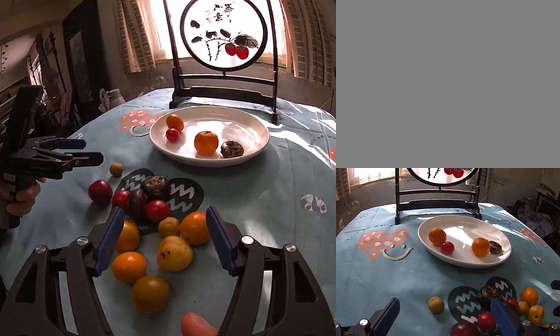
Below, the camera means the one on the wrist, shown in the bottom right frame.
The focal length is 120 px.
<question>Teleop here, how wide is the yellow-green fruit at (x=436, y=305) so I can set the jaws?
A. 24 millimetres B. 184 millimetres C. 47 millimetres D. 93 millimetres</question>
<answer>A. 24 millimetres</answer>
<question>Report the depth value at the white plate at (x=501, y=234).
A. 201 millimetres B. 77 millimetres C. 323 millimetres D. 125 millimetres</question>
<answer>C. 323 millimetres</answer>
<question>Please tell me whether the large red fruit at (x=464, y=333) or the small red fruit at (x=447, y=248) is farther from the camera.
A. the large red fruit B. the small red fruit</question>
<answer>B. the small red fruit</answer>
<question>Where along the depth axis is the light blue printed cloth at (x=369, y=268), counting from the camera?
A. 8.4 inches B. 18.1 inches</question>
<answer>A. 8.4 inches</answer>
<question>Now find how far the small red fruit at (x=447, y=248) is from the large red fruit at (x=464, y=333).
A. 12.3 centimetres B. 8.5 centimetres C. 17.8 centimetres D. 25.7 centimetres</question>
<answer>C. 17.8 centimetres</answer>
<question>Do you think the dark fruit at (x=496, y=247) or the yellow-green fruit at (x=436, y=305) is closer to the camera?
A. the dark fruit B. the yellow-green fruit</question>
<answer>B. the yellow-green fruit</answer>
